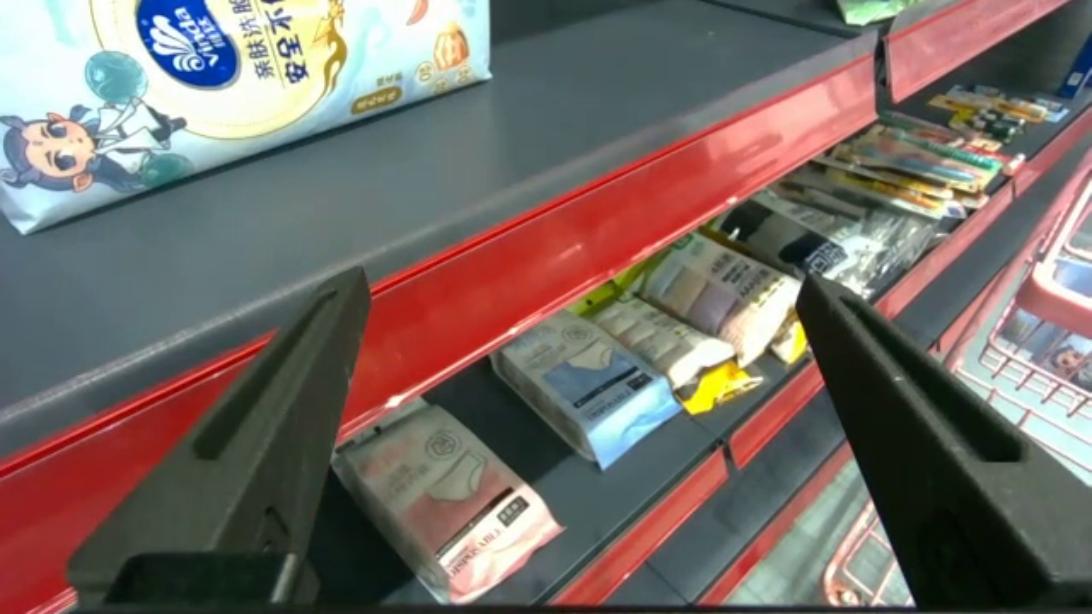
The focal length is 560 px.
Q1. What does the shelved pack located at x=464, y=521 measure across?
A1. ~4.8 in.

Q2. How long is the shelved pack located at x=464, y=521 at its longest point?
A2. ~7.5 in.

